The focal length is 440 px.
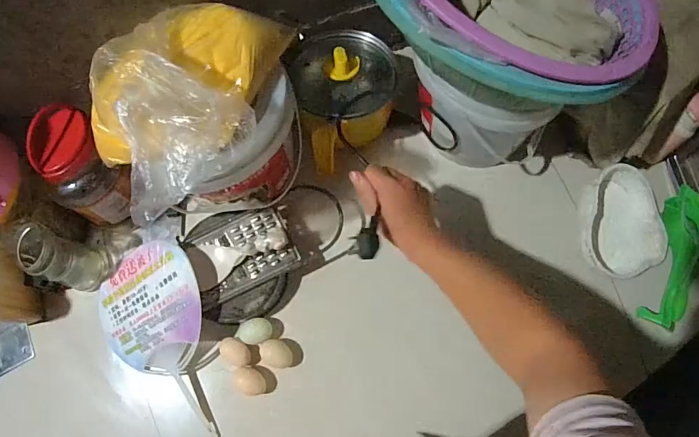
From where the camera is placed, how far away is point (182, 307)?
0.575 metres

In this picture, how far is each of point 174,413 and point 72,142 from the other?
0.430 m

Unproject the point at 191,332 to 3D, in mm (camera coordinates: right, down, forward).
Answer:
(-217, 160, 565)

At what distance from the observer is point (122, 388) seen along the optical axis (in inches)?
23.29

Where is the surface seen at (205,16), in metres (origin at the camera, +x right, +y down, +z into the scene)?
(-0.173, -0.249, 0.475)

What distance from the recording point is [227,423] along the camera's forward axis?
58.3 cm

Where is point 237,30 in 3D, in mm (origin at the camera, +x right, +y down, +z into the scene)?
(-129, -222, 469)

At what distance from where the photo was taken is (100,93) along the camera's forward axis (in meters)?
0.411

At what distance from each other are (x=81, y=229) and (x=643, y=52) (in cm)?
85.5

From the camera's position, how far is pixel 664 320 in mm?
565

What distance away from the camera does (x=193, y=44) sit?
46.8cm

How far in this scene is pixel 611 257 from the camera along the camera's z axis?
0.615 m

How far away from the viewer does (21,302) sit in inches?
22.94

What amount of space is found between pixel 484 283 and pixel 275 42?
0.369 metres

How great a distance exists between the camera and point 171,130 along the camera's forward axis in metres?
0.435

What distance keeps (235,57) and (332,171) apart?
24.2cm
